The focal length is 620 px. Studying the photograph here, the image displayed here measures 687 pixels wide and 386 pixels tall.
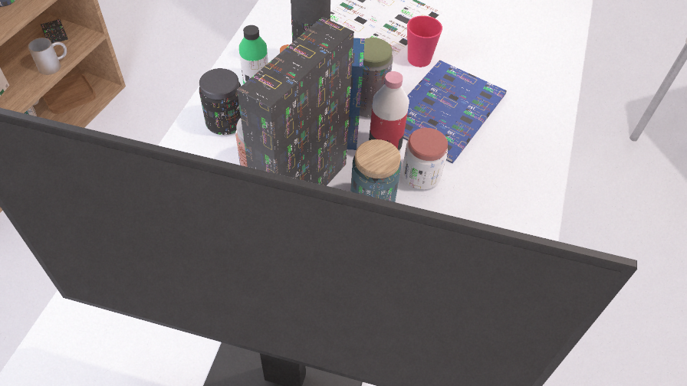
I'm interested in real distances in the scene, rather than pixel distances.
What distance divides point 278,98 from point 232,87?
1.057ft

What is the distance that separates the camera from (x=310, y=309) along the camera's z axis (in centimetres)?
65.8

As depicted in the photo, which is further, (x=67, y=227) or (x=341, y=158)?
(x=341, y=158)

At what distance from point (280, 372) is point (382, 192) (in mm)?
338

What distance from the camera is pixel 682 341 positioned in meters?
1.782

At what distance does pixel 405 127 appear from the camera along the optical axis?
1.217 m

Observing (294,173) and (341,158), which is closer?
(294,173)

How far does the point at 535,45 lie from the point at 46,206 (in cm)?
111.4

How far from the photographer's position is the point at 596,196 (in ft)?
6.860

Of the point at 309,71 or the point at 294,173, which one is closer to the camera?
the point at 309,71

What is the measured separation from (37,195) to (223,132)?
0.583 metres

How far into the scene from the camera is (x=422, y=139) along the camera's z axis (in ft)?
3.558

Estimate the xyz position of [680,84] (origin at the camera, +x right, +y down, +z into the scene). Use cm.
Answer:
(132.3, -42.6, 244.4)

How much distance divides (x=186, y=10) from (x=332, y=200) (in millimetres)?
2348

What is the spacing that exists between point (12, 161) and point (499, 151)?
871 millimetres

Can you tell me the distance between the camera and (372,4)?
4.819ft

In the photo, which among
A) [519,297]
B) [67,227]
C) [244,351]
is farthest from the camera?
[244,351]

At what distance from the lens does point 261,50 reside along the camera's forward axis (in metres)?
1.210

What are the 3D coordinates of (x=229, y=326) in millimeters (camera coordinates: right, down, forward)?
(-138, 162, 756)

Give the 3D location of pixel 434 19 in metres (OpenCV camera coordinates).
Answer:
(0.190, -0.364, 1.303)

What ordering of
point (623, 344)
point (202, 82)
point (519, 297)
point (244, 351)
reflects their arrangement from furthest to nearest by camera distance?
point (623, 344) > point (202, 82) > point (244, 351) > point (519, 297)

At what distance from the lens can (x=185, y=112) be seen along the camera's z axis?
1.235 meters

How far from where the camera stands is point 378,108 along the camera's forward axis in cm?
108.4
